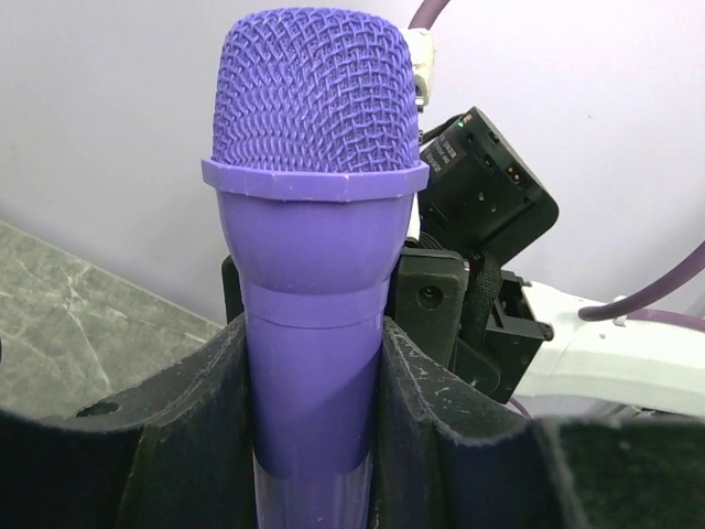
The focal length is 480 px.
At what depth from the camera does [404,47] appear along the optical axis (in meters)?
0.100

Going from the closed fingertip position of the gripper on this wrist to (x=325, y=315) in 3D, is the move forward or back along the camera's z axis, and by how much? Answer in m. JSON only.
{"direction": "back", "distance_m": 0.044}

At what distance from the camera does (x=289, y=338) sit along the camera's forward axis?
0.348ft

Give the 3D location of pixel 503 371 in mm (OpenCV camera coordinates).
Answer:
(85, 61, 270)

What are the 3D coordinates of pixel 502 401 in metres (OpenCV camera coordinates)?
(0.090, 0.082, 0.285)

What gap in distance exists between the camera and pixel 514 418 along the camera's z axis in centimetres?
7.5

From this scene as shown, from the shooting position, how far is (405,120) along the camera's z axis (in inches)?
3.96

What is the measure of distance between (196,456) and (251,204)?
0.047 metres

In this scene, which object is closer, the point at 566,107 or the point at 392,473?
the point at 392,473

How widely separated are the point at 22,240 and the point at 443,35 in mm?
626

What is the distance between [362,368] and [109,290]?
2.136 feet

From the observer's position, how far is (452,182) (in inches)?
8.86

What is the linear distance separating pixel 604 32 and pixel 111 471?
0.591 metres

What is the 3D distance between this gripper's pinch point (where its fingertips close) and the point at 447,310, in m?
0.042

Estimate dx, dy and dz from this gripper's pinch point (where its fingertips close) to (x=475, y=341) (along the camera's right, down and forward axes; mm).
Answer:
(76, 22, 105)

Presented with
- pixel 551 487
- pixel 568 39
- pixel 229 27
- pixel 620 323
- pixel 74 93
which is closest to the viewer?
pixel 551 487

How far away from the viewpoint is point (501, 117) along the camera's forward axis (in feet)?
1.795

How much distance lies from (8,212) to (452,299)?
31.20 inches

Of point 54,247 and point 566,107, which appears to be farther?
point 54,247

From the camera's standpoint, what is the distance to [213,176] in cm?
9.6

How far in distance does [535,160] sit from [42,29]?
2.030 ft

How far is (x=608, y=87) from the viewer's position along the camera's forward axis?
0.519 metres

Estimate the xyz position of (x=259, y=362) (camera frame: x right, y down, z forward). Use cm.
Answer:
(-2.2, 2.3, 11.1)

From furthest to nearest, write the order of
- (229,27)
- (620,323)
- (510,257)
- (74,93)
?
(74,93)
(229,27)
(620,323)
(510,257)

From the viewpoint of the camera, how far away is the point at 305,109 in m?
0.092

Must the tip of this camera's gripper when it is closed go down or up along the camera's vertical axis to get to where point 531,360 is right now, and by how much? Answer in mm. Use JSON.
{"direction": "down", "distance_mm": 36}

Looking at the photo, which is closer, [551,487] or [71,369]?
[551,487]
